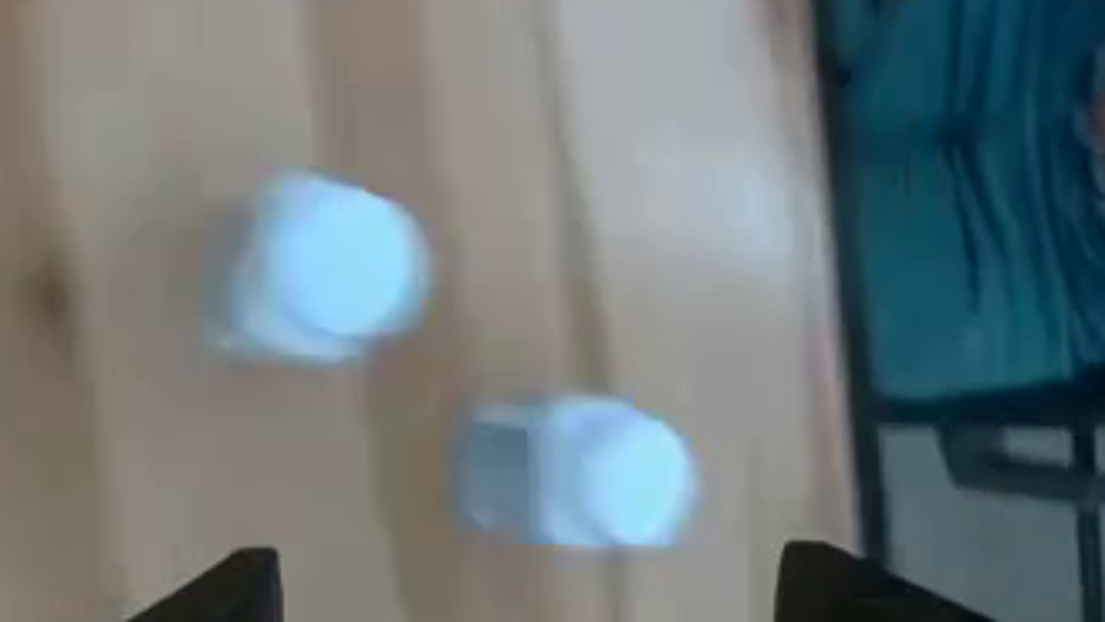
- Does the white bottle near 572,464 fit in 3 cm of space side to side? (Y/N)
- N
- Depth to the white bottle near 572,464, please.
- It's roughly 33.3 cm from the lens.
